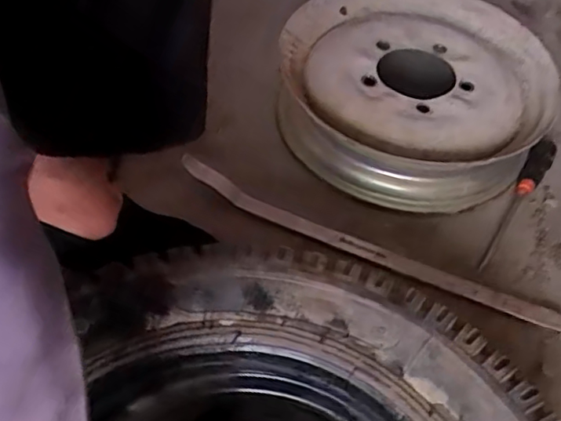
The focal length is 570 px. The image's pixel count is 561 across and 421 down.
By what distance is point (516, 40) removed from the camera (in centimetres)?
82.8

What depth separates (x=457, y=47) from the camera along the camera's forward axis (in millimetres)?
848

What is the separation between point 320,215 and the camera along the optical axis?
0.718 meters

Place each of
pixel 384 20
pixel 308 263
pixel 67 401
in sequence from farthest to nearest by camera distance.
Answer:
pixel 384 20 > pixel 308 263 > pixel 67 401

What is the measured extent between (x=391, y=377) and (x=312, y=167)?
1.220 ft

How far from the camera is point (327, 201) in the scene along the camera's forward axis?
730 millimetres

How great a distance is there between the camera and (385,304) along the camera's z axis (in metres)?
0.507

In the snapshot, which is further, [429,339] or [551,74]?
[551,74]

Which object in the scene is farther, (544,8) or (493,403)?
(544,8)

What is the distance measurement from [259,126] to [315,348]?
40.7cm

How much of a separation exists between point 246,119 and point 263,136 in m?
0.040

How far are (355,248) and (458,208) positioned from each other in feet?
0.514

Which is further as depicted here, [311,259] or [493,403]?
[311,259]

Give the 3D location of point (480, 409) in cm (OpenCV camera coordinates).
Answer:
(16.0, 15.9, 44.6)

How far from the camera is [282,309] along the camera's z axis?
1.632ft

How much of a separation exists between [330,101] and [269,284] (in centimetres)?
33.3

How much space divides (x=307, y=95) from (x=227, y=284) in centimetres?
35.4

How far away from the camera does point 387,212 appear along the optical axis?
735 millimetres

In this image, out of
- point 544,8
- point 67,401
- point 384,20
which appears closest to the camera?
point 67,401

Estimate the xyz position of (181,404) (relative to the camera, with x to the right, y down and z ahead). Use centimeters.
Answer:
(-8.8, 17.3, 50.9)

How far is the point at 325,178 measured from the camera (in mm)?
776

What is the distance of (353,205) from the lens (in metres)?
0.730

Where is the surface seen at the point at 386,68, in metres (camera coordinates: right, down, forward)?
(0.146, -0.195, 0.792)
